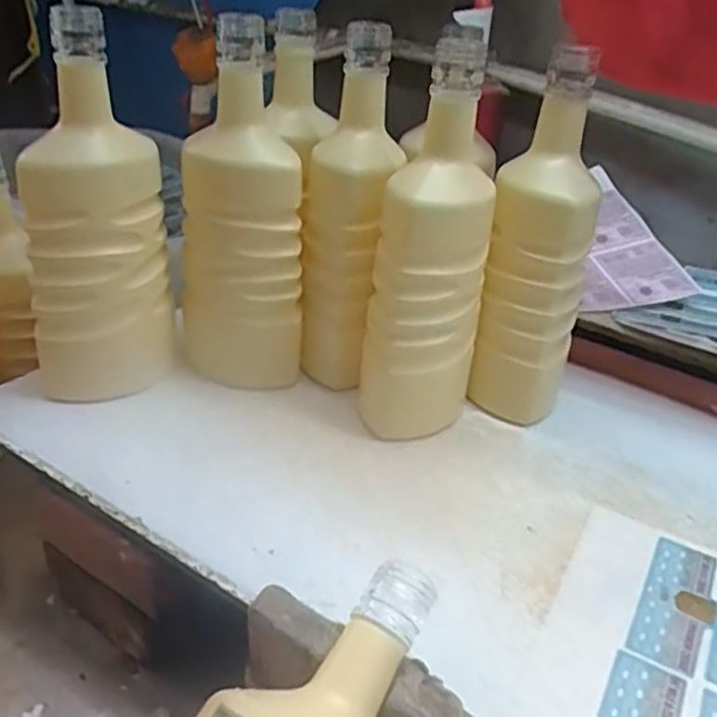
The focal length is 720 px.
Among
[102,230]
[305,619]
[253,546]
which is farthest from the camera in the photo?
[102,230]

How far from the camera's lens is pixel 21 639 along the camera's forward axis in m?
0.49

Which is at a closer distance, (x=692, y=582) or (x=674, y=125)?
(x=692, y=582)

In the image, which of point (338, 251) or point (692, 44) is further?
point (338, 251)

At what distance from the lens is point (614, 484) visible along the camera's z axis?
482 mm

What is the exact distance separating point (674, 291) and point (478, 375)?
28.1cm

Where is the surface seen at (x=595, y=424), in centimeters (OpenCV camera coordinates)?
(17.8, 5.0, 54.1)

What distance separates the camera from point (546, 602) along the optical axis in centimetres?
39.1

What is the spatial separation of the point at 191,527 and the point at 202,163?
0.767 feet

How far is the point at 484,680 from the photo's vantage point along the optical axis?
0.34 m

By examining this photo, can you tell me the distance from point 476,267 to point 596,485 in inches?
6.51

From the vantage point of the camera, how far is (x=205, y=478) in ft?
1.49

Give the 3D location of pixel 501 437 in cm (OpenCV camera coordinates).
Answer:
(10.4, 5.7, 52.1)

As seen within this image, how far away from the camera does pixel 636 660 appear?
36.0 centimetres

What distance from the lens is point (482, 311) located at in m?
0.51

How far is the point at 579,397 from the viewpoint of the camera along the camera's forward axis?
0.57m

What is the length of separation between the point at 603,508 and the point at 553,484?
0.03 m

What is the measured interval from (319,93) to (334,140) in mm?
111

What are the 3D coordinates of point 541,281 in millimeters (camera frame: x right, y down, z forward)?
(122, -51, 483)

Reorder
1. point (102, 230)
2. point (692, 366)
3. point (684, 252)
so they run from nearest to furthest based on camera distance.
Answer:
point (102, 230), point (692, 366), point (684, 252)

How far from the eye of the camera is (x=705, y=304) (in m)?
0.70

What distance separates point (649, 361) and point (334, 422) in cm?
28.1

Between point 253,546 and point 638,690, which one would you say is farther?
point 253,546
